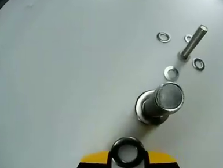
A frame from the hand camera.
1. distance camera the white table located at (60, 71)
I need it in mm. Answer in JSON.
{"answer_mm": 162}
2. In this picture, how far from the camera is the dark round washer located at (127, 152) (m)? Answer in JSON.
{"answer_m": 0.117}
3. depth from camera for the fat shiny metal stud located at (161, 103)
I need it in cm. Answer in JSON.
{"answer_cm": 6.5}
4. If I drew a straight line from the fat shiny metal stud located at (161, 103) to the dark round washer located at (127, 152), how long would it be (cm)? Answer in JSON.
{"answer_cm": 8.2}
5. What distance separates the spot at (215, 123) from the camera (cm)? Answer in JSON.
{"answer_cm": 10.8}
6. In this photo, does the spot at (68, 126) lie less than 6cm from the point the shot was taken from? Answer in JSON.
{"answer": false}
